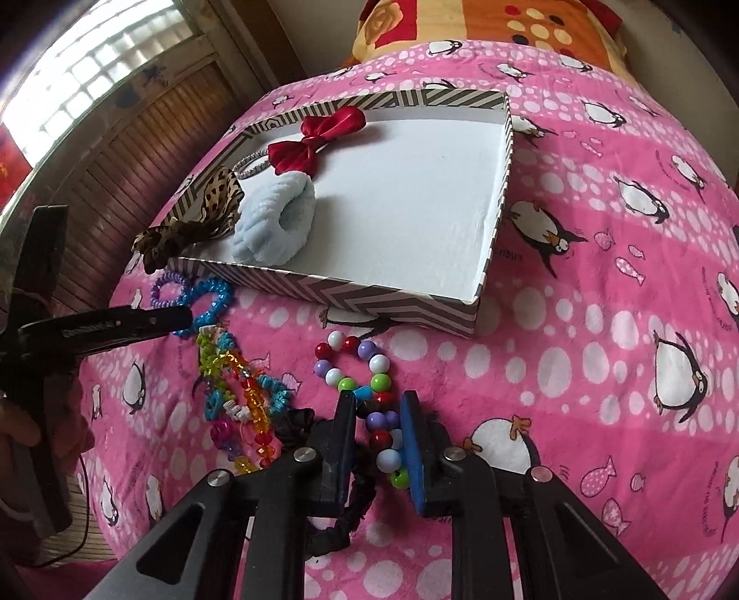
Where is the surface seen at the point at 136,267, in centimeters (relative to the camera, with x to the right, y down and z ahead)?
(-32.9, -8.4, 29.1)

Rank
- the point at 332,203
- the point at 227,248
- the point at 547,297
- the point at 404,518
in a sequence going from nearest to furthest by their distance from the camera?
1. the point at 404,518
2. the point at 547,297
3. the point at 332,203
4. the point at 227,248

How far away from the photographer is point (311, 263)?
18.1 cm

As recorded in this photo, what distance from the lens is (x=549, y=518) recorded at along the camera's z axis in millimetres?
48

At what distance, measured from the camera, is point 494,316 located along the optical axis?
134mm

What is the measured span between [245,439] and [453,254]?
158 mm

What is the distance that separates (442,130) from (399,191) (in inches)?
3.85

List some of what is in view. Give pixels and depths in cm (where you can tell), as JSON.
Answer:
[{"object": "striped tray", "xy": [407, 305], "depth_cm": 11.9}, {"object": "multicolour bead bracelet", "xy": [365, 369]}]

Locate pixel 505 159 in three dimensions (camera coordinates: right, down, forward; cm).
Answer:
(9.0, -11.4, 15.3)

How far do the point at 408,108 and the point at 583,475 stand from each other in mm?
320

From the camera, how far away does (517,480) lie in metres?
0.07

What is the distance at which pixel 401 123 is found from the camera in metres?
0.23

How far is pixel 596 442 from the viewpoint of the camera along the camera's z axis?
0.09 meters

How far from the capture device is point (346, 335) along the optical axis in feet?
0.50

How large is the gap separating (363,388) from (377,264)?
75 mm

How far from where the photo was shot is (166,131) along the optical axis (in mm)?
379

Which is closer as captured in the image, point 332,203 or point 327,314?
point 327,314
